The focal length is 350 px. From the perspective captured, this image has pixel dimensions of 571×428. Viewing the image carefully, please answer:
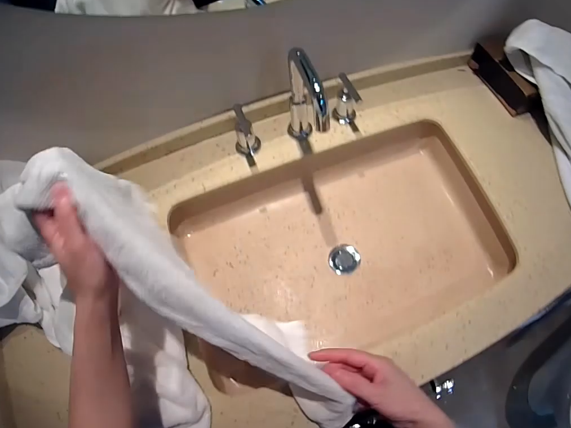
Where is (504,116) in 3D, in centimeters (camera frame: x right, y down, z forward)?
(49.9, -22.1, 65.2)

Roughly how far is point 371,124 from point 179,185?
1.272ft

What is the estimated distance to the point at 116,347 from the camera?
0.290 m

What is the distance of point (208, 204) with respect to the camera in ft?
2.344

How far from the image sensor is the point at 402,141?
2.424 feet

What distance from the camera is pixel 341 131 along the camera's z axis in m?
0.645

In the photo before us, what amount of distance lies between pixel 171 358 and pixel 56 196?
299 mm

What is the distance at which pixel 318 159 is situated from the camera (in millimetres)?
734

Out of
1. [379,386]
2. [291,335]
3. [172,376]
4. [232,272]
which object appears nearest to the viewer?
[379,386]

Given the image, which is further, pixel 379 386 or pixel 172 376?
pixel 172 376

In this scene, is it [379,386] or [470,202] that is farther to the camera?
[470,202]

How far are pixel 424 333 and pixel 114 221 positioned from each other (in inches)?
17.85

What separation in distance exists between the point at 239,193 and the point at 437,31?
22.62 inches

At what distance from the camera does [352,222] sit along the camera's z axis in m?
0.692

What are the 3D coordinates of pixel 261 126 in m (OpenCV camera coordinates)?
(-0.046, -0.170, 0.657)

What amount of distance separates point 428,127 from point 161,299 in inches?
26.83

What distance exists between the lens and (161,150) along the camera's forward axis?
63.8 cm

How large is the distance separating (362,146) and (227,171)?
0.307 metres

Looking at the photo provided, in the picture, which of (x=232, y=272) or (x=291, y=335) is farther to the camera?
(x=232, y=272)

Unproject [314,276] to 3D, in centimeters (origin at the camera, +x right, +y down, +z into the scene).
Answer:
(5.5, 11.9, 65.1)

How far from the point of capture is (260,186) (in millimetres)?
720

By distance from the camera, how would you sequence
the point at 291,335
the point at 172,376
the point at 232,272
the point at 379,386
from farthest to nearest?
the point at 232,272 > the point at 291,335 > the point at 172,376 > the point at 379,386

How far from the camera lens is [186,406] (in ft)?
1.353
